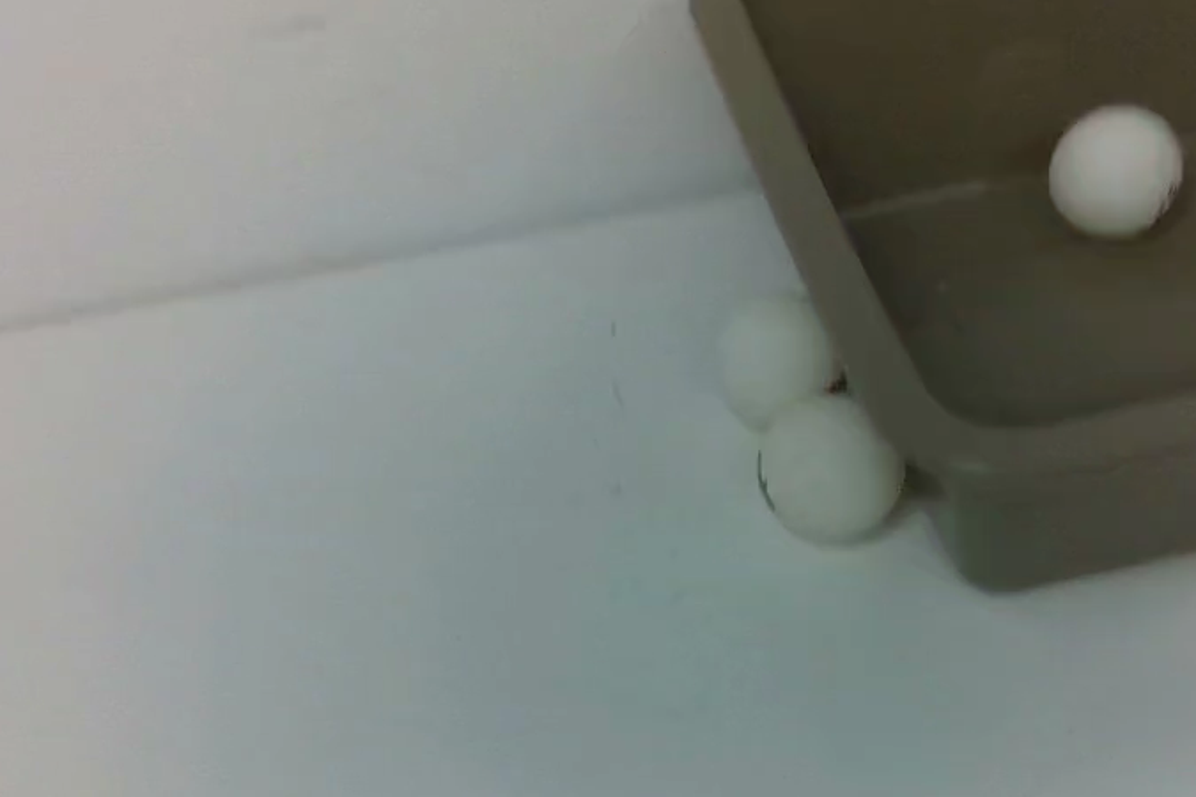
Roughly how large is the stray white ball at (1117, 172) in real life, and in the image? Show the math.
Physical size ≈ 3.9 cm
Edge pixels: (1049, 172), (1182, 172)
Apparent size = 1182 - 1049 = 133 px
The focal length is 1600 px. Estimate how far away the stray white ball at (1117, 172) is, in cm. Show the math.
Depth = focal length × physical size / apparent size = 1600 × 3.9 / 133 = 46.9 cm
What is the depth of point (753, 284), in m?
0.506
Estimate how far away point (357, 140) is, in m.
0.487
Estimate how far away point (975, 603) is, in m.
0.421
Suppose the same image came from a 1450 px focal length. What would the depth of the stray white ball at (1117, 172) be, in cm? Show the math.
Depth = focal length × physical size / apparent size = 1450 × 3.9 / 133 = 42.5 cm
